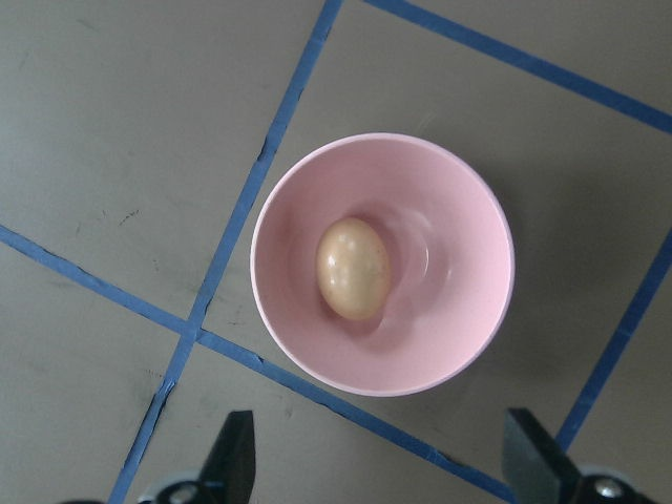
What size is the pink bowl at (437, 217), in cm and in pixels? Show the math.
True span ~ 13.4 cm
Edge pixels: (382, 133), (382, 395)
Span in pixels = 395 - 133 = 262 px
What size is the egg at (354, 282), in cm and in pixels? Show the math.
True span ~ 5.9 cm
Edge pixels: (346, 217), (359, 320)
Span in pixels = sqrt((359 - 346)**2 + (320 - 217)**2) = 104 px
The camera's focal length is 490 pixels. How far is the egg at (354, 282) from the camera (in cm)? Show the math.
Depth = focal length * true span / span in pixels = 490 * 5.9 / 104 = 27.8 cm
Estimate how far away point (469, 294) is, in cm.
26.7
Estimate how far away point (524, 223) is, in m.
0.289
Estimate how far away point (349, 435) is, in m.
0.313
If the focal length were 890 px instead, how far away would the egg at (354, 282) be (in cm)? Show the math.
Depth = focal length * true span / span in pixels = 890 * 5.9 / 104 = 50.5 cm
